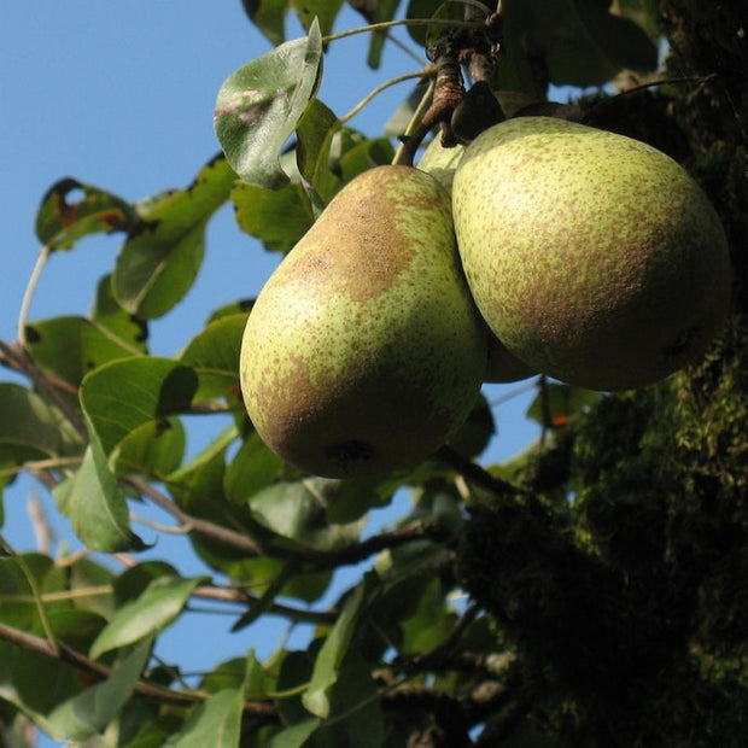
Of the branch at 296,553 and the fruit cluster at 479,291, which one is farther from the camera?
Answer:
The branch is more distant.
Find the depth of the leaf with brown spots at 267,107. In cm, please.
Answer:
55.5 centimetres or so.
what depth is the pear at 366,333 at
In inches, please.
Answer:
Around 20.3 inches.
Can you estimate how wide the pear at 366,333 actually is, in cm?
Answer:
I'd estimate 6.4 centimetres.
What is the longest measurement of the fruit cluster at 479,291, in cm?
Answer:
13.2 centimetres, roughly.
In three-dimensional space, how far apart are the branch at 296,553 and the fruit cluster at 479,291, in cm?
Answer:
Somewhere around 27.0 centimetres.
